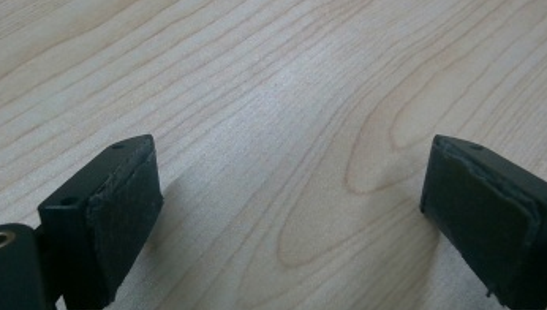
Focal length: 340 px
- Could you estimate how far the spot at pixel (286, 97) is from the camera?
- approximately 118 mm
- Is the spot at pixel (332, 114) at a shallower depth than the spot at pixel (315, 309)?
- no
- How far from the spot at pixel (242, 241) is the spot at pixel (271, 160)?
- approximately 26 mm
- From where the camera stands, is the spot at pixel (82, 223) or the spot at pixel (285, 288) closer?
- the spot at pixel (82, 223)
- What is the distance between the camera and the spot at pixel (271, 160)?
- approximately 107 mm
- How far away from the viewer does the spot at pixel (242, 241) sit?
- approximately 96 mm
